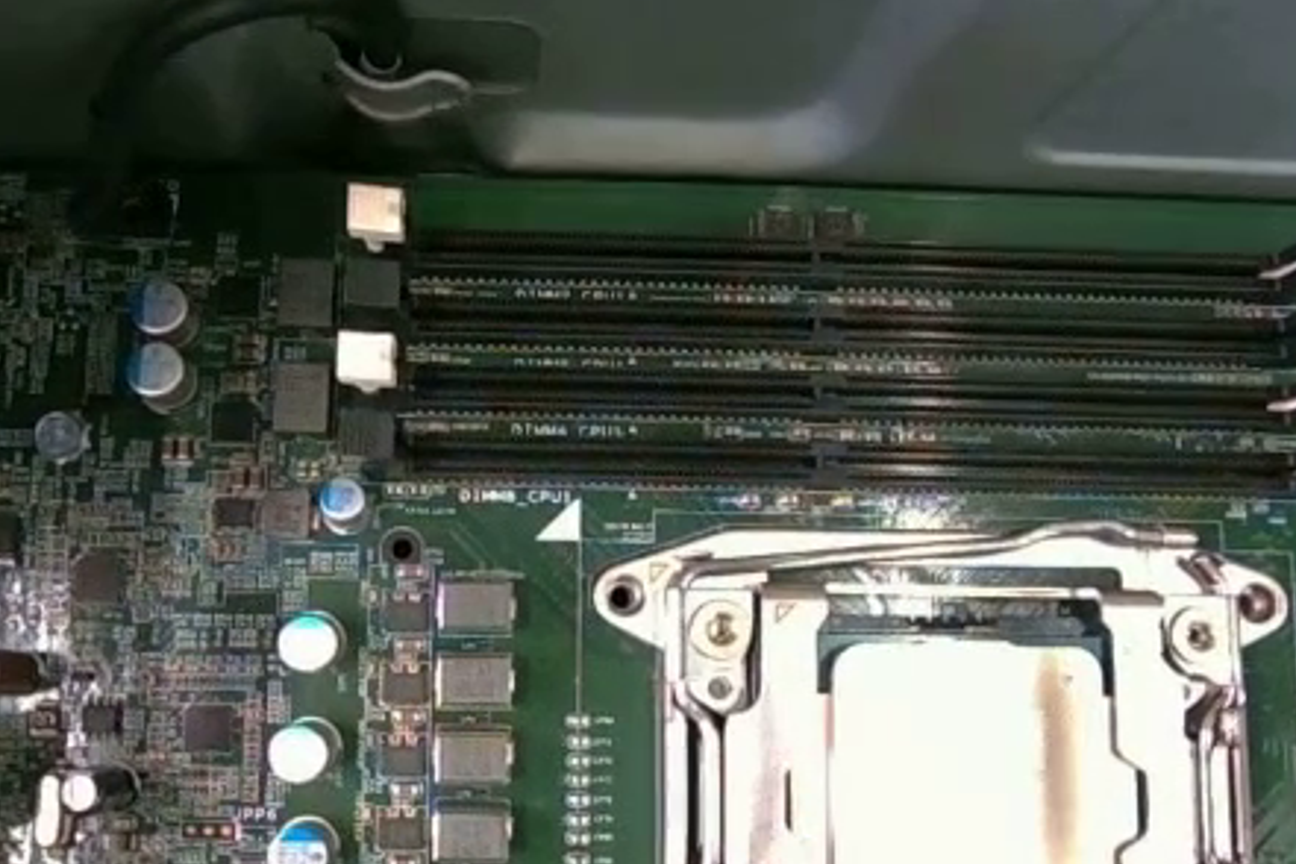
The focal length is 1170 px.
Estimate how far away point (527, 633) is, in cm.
16.7
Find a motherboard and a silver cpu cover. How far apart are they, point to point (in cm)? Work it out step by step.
Motherboard: at (924, 606), depth ≈ 16.6 cm
Silver cpu cover: at (956, 753), depth ≈ 16.0 cm
Gap in the image plane ≈ 2.0 cm
Depth gap = 16.6 - 16.0 = 0.6 cm
Total distance = √(gap in the image plane² + depth gap²) = √(2.0² + 0.6²) = 2.1 cm
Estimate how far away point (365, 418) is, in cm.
15.1
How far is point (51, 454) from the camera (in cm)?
16.6
